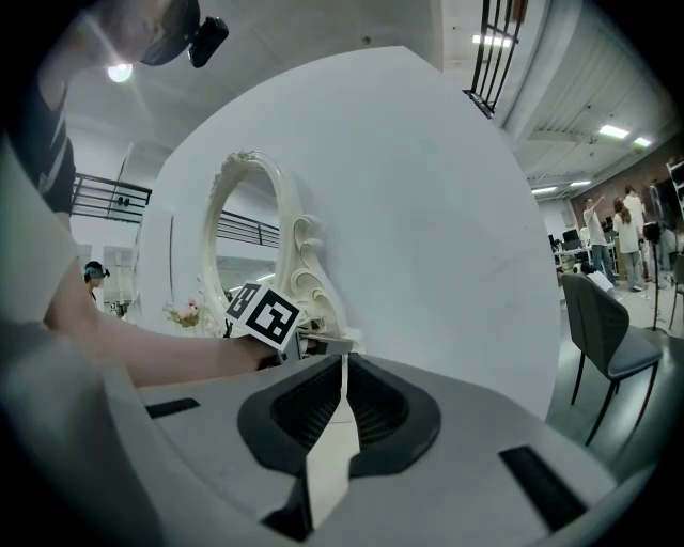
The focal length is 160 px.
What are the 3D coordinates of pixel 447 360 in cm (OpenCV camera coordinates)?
(24.2, 20.3, 31.1)

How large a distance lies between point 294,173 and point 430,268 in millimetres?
489

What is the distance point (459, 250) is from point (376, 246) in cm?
19.1

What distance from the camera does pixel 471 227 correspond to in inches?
12.05

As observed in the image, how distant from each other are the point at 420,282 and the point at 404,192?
0.221 metres

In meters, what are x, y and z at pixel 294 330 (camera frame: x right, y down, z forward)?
(-0.064, 0.075, 0.200)

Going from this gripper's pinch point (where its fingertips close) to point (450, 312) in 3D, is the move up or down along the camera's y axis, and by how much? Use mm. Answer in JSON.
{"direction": "down", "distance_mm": 34}

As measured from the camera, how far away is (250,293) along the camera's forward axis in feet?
0.619

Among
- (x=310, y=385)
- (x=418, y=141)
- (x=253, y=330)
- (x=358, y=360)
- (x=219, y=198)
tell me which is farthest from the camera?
(x=219, y=198)

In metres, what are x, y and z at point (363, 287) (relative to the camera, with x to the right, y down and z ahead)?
(0.050, 0.035, 0.385)

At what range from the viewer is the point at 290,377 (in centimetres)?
7.1

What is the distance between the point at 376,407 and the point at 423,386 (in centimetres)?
2.8

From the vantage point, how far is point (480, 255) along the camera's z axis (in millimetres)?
299

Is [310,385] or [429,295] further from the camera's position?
[429,295]

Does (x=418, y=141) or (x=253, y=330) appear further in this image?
(x=418, y=141)

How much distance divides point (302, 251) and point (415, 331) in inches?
12.66

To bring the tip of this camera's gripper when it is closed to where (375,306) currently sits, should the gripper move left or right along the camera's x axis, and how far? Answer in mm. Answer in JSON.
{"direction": "right", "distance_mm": 84}

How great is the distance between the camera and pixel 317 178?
434 mm

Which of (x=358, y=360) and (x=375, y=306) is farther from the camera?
(x=375, y=306)

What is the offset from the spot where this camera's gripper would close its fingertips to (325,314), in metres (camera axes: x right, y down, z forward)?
(-0.033, 0.040, 0.249)

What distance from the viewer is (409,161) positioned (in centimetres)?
35.4

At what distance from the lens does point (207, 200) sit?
554 mm

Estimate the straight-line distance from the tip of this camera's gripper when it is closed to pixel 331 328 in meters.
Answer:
0.250

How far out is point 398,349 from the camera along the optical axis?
1.151ft

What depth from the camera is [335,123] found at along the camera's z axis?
0.423m

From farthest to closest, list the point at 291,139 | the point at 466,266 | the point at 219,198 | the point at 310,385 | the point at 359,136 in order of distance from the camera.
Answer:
the point at 219,198
the point at 291,139
the point at 359,136
the point at 466,266
the point at 310,385

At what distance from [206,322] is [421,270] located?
808mm
